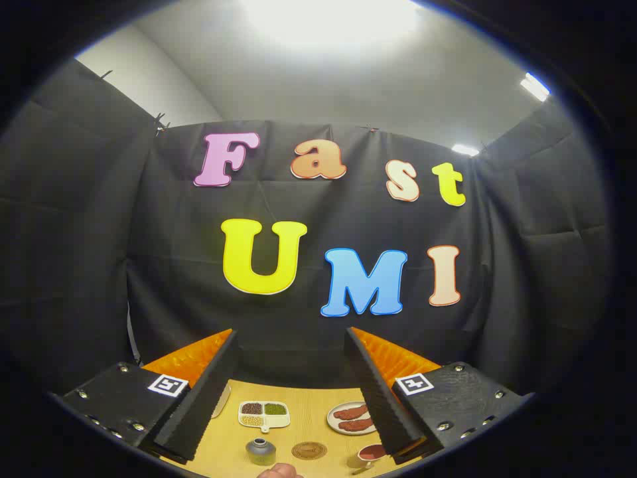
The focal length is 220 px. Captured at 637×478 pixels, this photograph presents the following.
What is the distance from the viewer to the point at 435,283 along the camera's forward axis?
0.80 meters

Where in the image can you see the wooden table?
(312, 411)

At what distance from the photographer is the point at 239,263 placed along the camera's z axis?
71.9cm

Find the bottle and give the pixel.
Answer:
[261, 451]

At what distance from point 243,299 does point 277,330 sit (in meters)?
0.17

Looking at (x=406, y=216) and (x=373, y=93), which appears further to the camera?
(x=373, y=93)

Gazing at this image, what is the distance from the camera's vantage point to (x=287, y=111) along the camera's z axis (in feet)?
6.21

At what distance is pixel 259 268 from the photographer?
73.2 centimetres

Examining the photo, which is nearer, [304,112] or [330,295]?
[330,295]

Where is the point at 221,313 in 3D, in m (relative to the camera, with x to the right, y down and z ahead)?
(-0.343, 0.305, 0.681)

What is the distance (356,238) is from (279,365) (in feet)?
2.03

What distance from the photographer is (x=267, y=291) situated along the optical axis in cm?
71.3

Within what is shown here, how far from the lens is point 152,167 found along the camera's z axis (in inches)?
29.68

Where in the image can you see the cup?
[371, 454]

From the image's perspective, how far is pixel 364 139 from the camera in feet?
3.00

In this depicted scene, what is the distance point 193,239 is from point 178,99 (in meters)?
1.47

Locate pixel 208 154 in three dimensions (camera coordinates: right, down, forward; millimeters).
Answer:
(-471, -436, 800)

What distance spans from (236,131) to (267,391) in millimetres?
1225

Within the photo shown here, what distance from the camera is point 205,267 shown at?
2.305 feet

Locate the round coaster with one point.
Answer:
(308, 451)

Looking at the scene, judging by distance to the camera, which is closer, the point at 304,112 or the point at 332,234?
the point at 332,234
